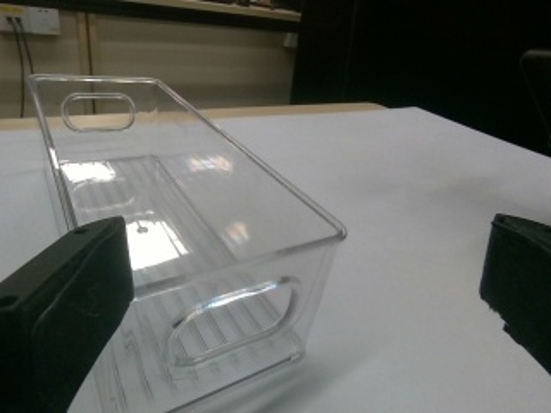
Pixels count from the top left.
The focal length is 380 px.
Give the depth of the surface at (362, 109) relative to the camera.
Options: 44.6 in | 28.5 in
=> 28.5 in
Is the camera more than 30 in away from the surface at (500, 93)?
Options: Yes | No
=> Yes
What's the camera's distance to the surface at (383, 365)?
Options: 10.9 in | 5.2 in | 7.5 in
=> 7.5 in
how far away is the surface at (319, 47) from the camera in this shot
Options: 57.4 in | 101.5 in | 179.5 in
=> 57.4 in
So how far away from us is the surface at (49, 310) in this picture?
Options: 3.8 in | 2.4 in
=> 2.4 in
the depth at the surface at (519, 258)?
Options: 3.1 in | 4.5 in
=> 3.1 in
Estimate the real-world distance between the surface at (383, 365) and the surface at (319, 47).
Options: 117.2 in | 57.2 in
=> 57.2 in
